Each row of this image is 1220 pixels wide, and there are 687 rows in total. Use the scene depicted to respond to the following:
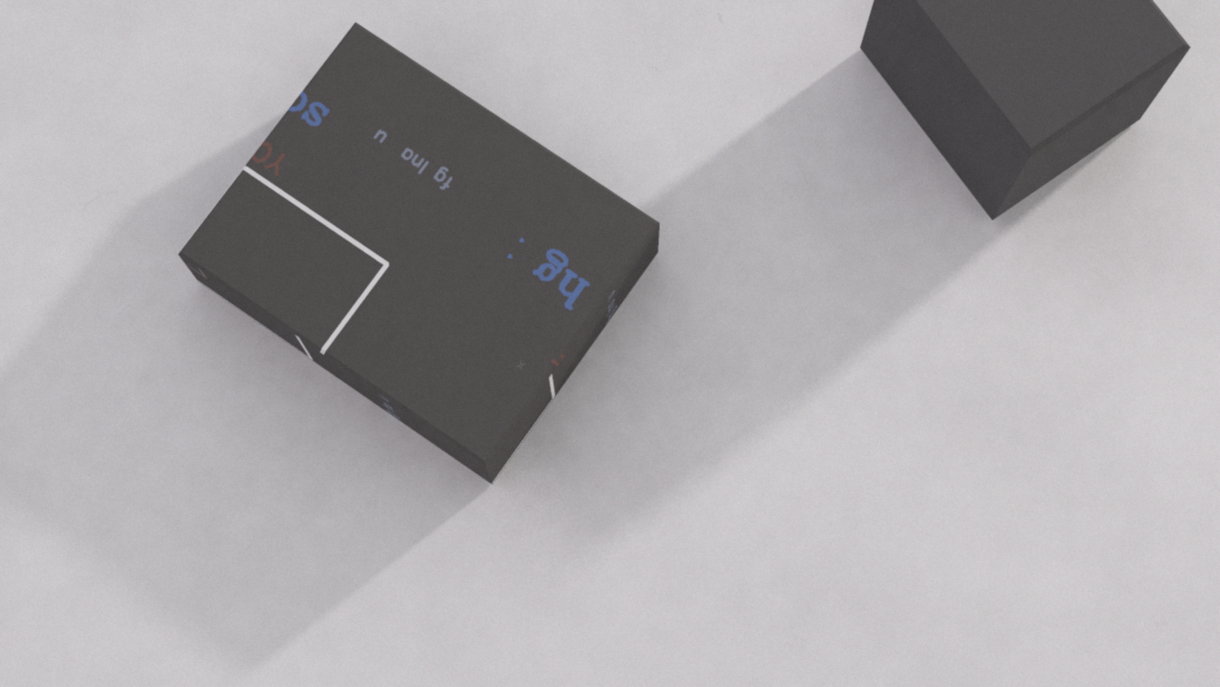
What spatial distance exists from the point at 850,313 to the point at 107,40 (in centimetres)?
19.8

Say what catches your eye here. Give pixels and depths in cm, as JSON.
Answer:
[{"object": "box", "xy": [423, 251], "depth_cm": 49.3}]

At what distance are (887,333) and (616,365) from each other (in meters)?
0.066

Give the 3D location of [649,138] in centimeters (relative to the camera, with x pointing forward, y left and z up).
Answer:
(52.7, -1.0, 5.1)

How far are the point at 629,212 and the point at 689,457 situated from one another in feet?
0.201

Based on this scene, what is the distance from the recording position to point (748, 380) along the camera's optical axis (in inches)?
20.18

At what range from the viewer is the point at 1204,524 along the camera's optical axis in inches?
19.84

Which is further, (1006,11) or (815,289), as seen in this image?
(815,289)

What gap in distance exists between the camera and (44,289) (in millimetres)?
519

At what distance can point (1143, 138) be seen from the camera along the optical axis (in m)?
0.526

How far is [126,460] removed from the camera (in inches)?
20.04

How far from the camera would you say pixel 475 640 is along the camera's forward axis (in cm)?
49.9

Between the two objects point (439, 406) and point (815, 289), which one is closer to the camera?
point (439, 406)

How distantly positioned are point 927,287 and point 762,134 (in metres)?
0.056

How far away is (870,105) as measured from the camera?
52.9 centimetres

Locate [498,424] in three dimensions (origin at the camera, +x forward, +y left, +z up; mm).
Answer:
(483, 25, -18)

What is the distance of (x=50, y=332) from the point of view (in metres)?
0.516
